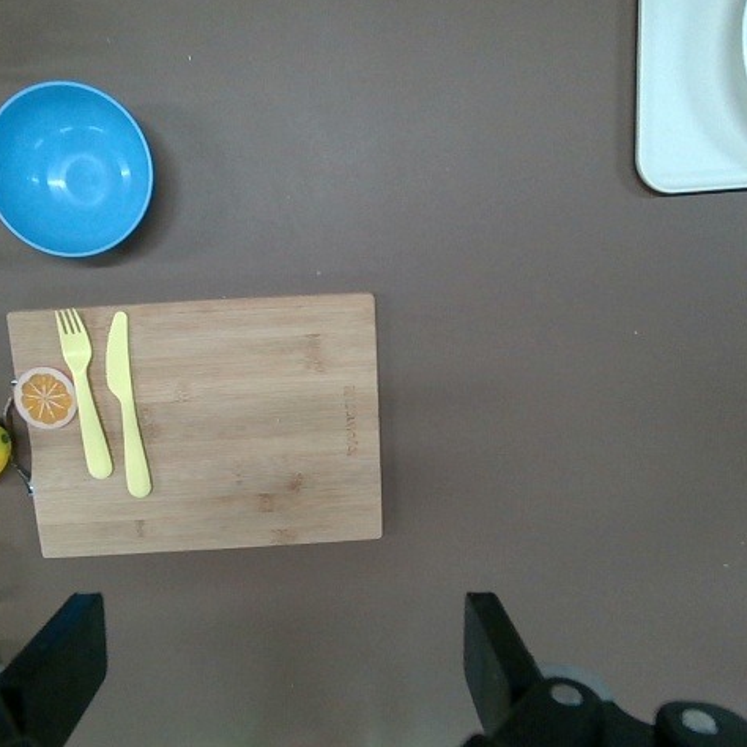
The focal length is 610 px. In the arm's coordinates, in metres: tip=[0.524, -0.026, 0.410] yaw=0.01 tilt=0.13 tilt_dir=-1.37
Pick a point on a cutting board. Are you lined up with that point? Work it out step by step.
Cutting board: at (259, 391)
Spot straight below the gripper: (302, 349)
Gap right in the image ≈ -0.041 m
Gap up in the image ≈ -0.038 m
Image right, in the arm's axes = (cos(yaw), sin(yaw)) = (cos(0.01), sin(0.01)) = (1.000, 0.010)
Image up, in the arm's axes = (-sin(yaw), cos(yaw)) = (-0.010, 1.000)
Move = gap right · image right + gap up · image up = -0.041 · (1.000, 0.010) + (-0.038) · (-0.010, 1.000) = (-0.041, -0.038) m
Goal = tip + move = (0.524, -0.026) + (-0.041, -0.038) = (0.483, -0.064) m
Length of the move = √((-0.041)² + (-0.038)²) = 0.056 m
Lined up (within 0.02 m)? 0.056 ≥ 0.02, so no
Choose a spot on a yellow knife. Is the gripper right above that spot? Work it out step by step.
Yellow knife: at (118, 353)
Spot straight below the gripper: (302, 349)
Gap right in the image ≈ -0.166 m
Gap up in the image ≈ 0.002 m
Image right, in the arm's axes = (cos(yaw), sin(yaw)) = (cos(0.01), sin(0.01)) = (1.000, 0.010)
Image up, in the arm's axes = (-sin(yaw), cos(yaw)) = (-0.010, 1.000)
Move = gap right · image right + gap up · image up = -0.166 · (1.000, 0.010) + 0.002 · (-0.010, 1.000) = (-0.166, 0.000) m
Goal = tip + move = (0.524, -0.026) + (-0.166, 0.000) = (0.358, -0.026) m
Length of the move = √((-0.166)² + 0.000²) = 0.166 m
Lined up (within 0.02 m)? 0.166 ≥ 0.02, so no
